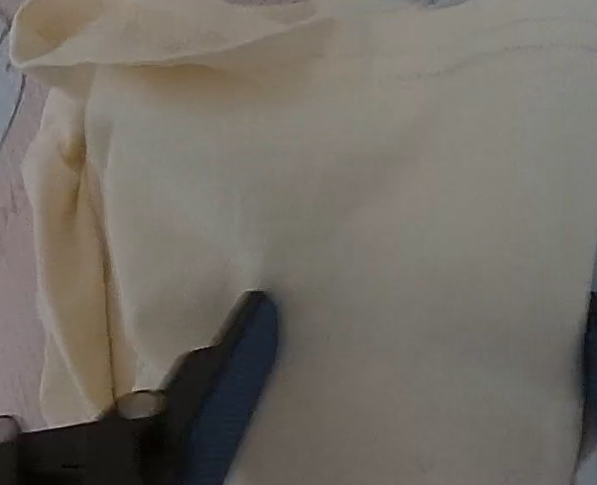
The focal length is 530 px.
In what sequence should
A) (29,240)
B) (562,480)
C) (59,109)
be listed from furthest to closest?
(29,240)
(59,109)
(562,480)

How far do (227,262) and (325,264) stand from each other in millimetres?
26

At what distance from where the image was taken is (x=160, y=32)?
14.0 cm

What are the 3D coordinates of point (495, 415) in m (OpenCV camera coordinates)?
(0.042, 0.040, 0.108)

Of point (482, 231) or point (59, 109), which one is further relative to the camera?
point (59, 109)

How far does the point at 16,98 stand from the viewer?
0.905 ft

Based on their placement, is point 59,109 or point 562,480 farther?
point 59,109

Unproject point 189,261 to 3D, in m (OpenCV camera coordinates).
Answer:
(-0.029, 0.006, 0.139)

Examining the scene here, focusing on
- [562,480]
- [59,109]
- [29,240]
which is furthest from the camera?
[29,240]

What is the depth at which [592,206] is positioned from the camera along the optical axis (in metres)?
0.10

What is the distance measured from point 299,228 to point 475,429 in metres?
0.06

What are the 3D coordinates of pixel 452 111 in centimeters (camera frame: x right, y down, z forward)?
(3.6, -3.1, 11.7)

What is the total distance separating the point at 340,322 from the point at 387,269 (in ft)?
0.06

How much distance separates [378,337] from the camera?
0.12 metres

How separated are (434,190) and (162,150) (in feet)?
0.24

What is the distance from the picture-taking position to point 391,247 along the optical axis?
4.82 inches

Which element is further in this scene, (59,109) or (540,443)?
(59,109)

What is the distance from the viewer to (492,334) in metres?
0.11

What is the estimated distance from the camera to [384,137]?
124 mm

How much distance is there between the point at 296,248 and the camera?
130 millimetres

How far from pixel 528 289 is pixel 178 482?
80mm

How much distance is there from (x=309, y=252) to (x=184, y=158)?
0.04 metres

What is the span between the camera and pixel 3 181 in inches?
11.31
